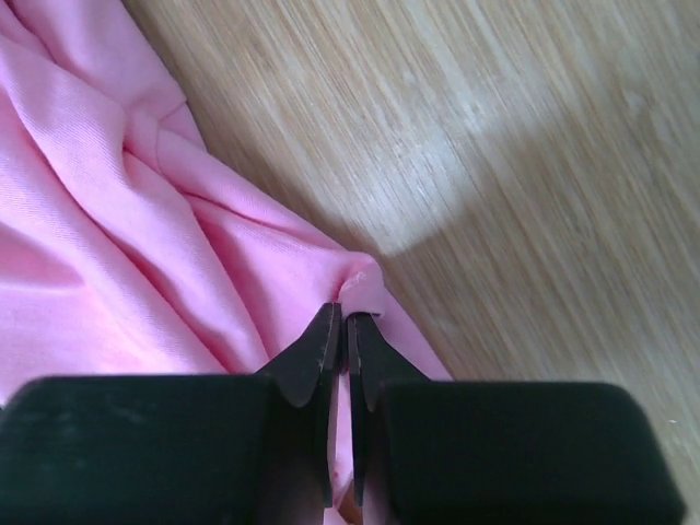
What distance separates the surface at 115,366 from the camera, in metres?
0.197 metres
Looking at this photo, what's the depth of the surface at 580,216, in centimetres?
11.9 centimetres
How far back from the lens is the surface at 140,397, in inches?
1.3 inches
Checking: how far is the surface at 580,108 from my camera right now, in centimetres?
11.0 centimetres
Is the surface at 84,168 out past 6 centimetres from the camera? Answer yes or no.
yes
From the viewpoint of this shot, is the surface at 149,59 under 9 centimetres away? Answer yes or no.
no
